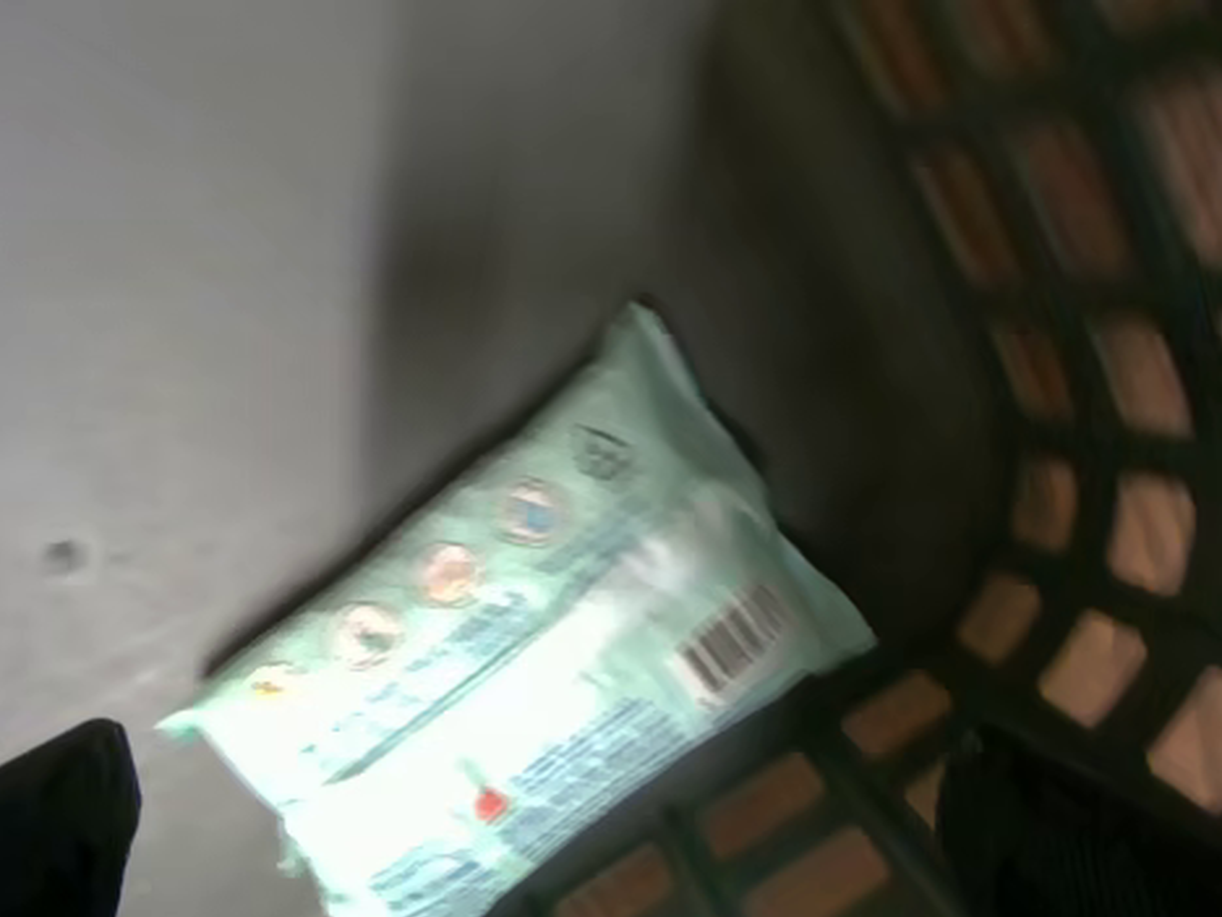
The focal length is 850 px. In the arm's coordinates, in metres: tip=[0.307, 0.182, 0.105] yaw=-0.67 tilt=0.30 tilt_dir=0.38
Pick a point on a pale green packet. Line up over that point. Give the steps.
Pale green packet: at (588, 612)
Going straight down, the gripper lands at: (474, 586)
Gap right in the picture ≈ 0.021 m
Gap up in the picture ≈ -0.005 m
Picture right, in the arm's axes = (cos(yaw), sin(yaw)) = (cos(-0.67), sin(-0.67)) = (0.784, -0.621)
Picture up, in the arm's axes = (-sin(yaw), cos(yaw)) = (0.621, 0.784)
Move = gap right × picture right + gap up × picture up = 0.021 × (0.784, -0.621) + (-0.005) × (0.621, 0.784) = (0.013, -0.017) m
Target = tip + move = (0.307, 0.182) + (0.013, -0.017) = (0.320, 0.165) m
Distance to move = √(0.013² + (-0.017)²) = 0.021 m
Lined up to begin with (within 0.02 m)? 0.021 ≥ 0.02, so no
